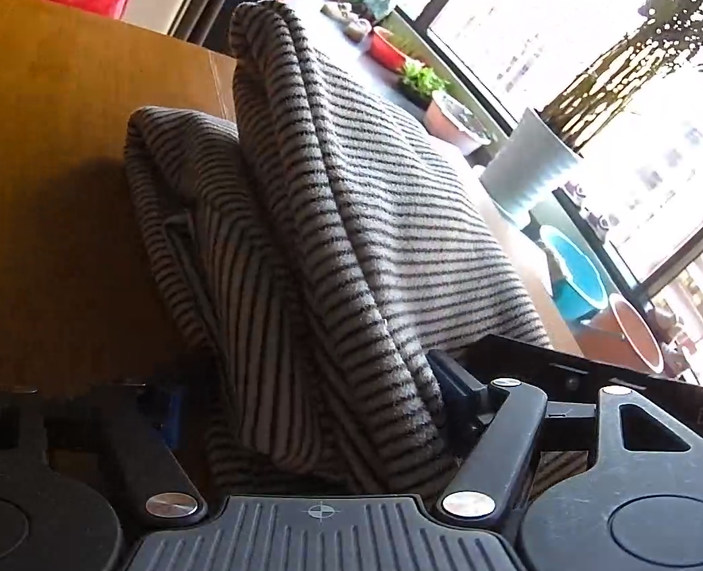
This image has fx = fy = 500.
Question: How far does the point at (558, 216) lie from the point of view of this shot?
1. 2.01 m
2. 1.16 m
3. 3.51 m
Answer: 1

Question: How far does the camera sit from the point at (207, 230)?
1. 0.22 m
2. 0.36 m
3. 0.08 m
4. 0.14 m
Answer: 4

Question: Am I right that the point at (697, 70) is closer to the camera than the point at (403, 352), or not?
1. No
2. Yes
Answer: 1

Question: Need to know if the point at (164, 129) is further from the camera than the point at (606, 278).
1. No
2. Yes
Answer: 1

